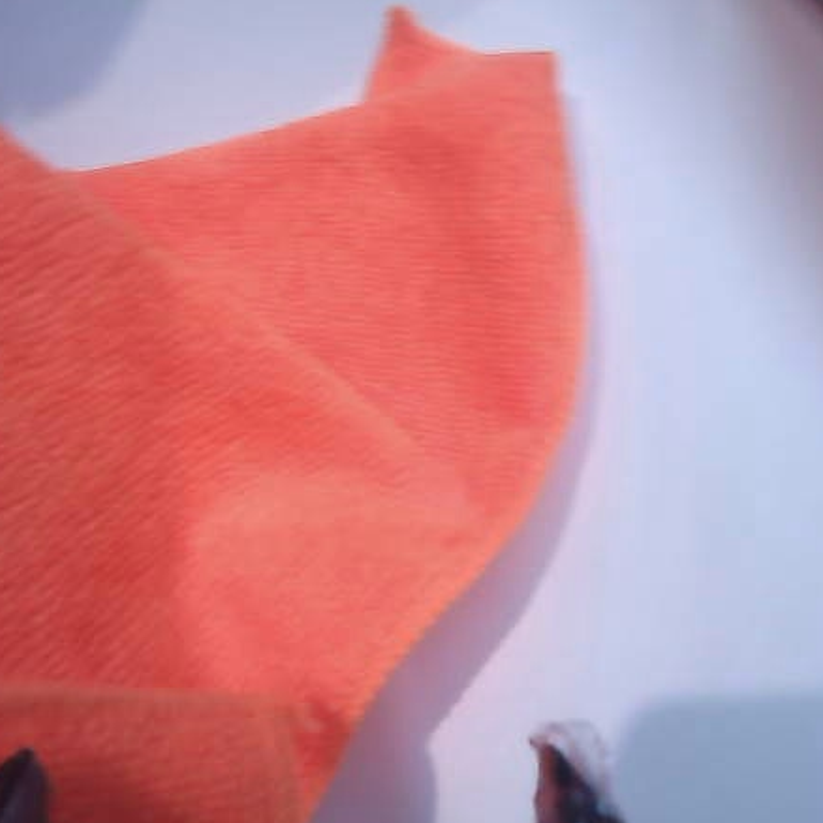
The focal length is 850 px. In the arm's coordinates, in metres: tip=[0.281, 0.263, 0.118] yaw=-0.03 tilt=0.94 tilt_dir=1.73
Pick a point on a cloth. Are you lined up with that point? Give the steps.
Cloth: pixel (179, 434)
Going straight down, the gripper lands at: (433, 764)
Gap right in the image: about -0.043 m
Gap up in the image: about 0.059 m
Image right, in the arm's axes = (cos(yaw), sin(yaw)) = (cos(-0.03), sin(-0.03)) = (1.000, -0.030)
Image up, in the arm's axes = (-sin(yaw), cos(yaw)) = (0.030, 1.000)
Move = gap right * image right + gap up * image up = -0.043 * (1.000, -0.030) + 0.059 * (0.030, 1.000) = (-0.041, 0.060) m
Target = tip + move = (0.281, 0.263) + (-0.041, 0.060) = (0.240, 0.323) m
Distance to move = sqrt((-0.041)^2 + 0.060^2) = 0.073 m
Lined up (within 0.02 m)? 0.073 >= 0.02, so no
